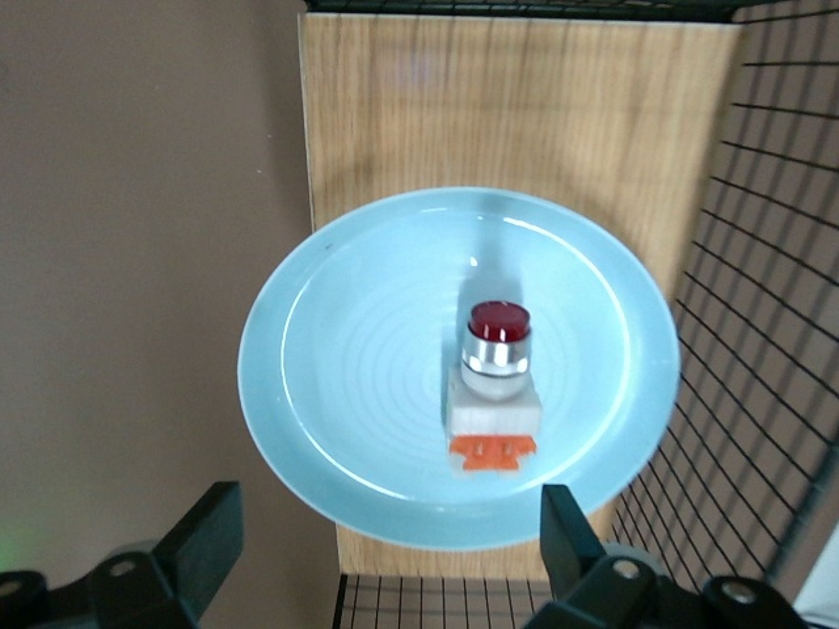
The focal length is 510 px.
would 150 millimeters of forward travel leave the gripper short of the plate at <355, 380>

no

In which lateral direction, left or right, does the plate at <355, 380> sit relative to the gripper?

left

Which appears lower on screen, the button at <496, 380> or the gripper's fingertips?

the gripper's fingertips

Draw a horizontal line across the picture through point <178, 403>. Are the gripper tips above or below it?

below

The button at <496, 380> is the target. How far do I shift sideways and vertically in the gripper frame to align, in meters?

0.039 meters to the right, 0.035 meters up

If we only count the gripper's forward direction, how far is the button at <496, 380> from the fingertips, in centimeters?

4.2 centimeters

